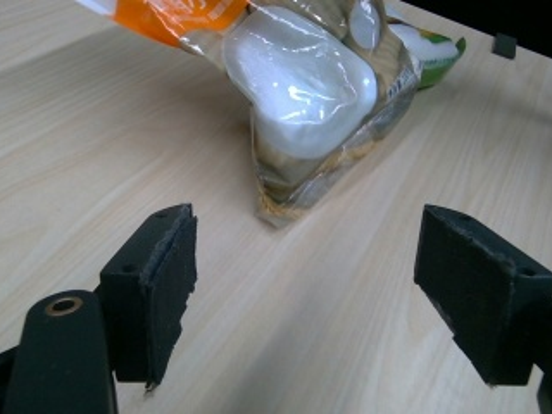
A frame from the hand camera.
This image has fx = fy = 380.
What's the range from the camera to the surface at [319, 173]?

Roughly 7.6 in from the viewpoint.

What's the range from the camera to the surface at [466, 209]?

Roughly 8.7 in from the viewpoint.

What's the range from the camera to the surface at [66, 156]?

Roughly 8.0 in from the viewpoint.

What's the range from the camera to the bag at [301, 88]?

Roughly 7.1 in from the viewpoint.

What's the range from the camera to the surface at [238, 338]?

Roughly 6.1 in from the viewpoint.

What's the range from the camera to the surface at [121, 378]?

Roughly 2.8 in from the viewpoint.

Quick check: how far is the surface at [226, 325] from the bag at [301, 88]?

approx 4.5 in

